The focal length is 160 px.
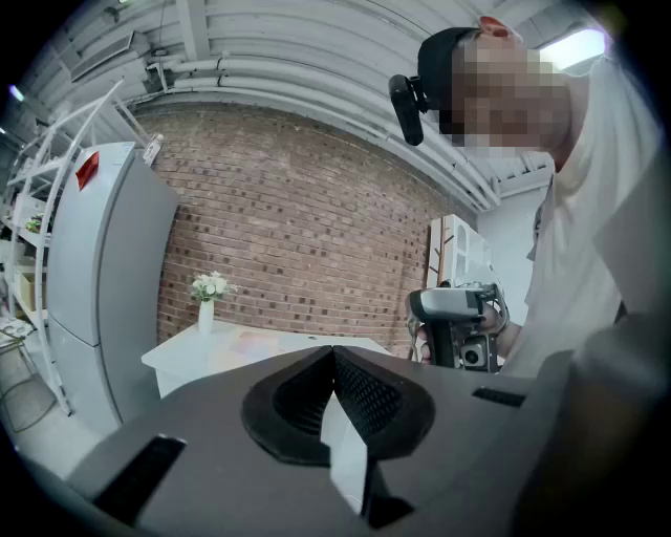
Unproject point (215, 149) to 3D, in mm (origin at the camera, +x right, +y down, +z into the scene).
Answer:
(-896, -906, 865)

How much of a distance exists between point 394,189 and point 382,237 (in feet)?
1.740

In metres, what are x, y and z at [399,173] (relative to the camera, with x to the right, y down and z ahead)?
(0.678, -0.965, 1.400)

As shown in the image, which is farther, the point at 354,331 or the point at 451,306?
the point at 354,331

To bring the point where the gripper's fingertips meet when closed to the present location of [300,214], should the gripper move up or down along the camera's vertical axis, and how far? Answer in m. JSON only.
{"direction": "up", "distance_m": 0.434}

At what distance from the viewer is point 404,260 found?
135.4cm

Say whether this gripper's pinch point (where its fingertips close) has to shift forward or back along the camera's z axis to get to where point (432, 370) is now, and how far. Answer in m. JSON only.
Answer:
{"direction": "back", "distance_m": 0.045}

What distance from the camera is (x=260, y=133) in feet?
3.203

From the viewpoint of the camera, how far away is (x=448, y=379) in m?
0.055

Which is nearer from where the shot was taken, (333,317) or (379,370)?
(379,370)

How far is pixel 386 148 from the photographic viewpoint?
1.363 metres

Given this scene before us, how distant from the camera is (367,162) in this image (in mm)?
1277

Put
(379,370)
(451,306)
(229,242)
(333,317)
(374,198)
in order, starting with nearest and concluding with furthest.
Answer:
(379,370) < (451,306) < (229,242) < (333,317) < (374,198)

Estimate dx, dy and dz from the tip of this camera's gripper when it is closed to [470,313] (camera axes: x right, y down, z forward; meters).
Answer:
(0.127, -0.009, 0.014)

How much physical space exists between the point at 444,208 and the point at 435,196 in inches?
7.14

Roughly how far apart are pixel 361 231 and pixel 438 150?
1.222 metres

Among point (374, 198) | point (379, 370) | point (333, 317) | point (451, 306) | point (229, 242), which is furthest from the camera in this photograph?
point (374, 198)

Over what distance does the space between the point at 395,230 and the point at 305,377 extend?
4.730 ft

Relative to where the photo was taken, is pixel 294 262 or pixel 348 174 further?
pixel 348 174

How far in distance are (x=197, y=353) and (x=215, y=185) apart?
105.1 centimetres

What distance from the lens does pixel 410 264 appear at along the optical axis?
1.378 meters

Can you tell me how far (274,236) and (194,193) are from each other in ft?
2.211

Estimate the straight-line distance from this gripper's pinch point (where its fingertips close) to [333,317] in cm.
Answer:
106.5

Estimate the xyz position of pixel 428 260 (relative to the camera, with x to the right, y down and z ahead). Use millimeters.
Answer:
(962, -77, 1462)

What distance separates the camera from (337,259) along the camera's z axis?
114.9 centimetres

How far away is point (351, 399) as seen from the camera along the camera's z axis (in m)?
0.081

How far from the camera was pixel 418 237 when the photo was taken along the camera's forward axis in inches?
56.30
